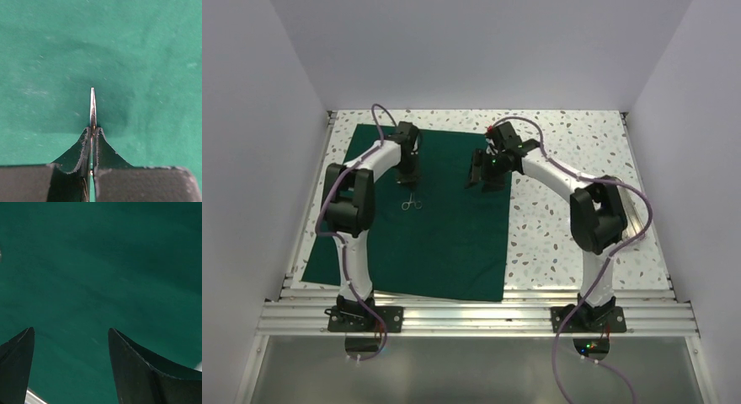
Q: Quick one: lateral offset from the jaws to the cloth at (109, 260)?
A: From here, 3.8 centimeters to the right.
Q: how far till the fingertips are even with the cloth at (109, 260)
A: 8.4 centimeters.
